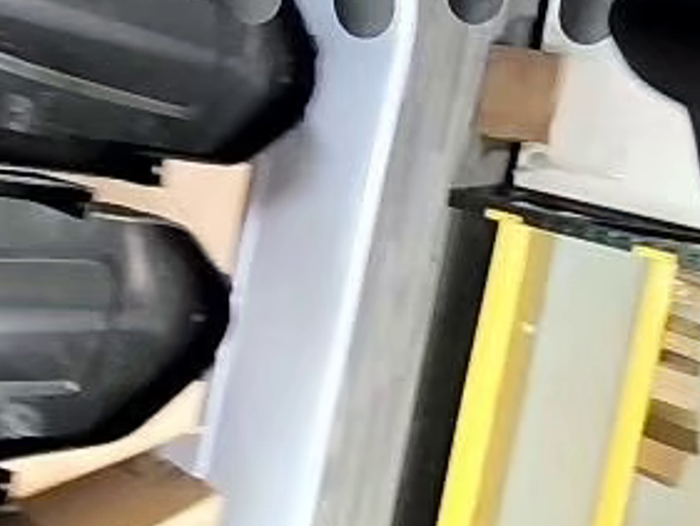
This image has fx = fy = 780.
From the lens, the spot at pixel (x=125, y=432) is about 44 centimeters away.
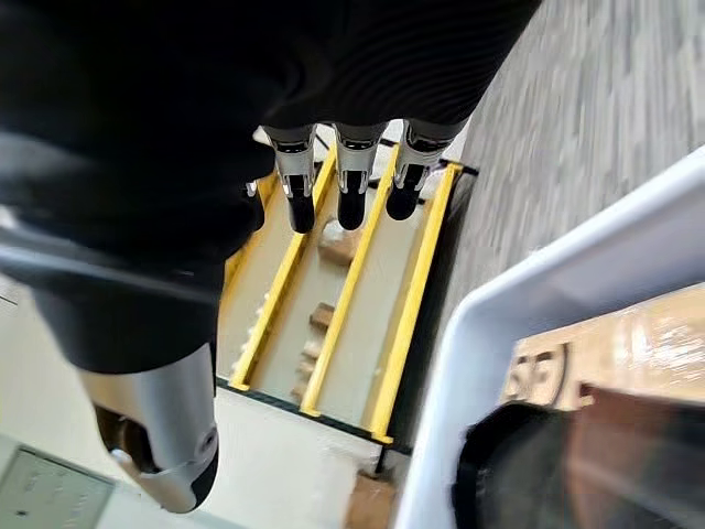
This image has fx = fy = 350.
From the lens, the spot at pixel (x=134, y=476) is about 8 centimeters away.
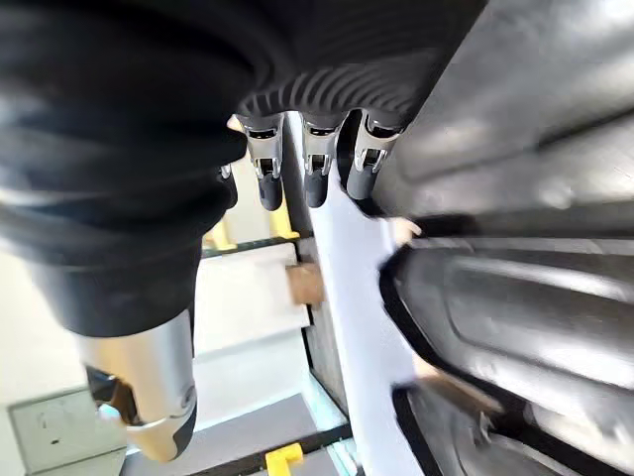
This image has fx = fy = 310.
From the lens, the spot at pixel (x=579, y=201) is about 14 centimeters away.
